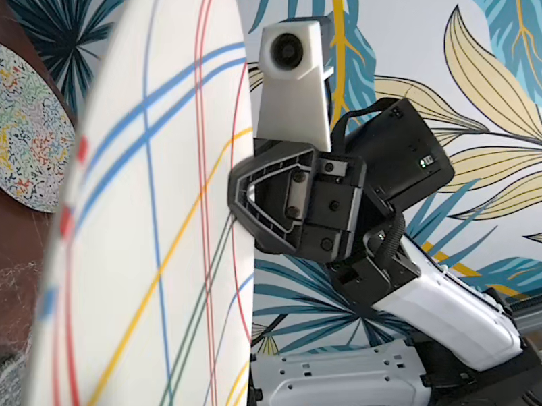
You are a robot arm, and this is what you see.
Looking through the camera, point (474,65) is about 77.5 cm away.
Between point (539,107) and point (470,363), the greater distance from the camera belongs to point (539,107).
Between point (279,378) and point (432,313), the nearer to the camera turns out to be point (432,313).
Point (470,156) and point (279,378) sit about 45.5 cm from each other.
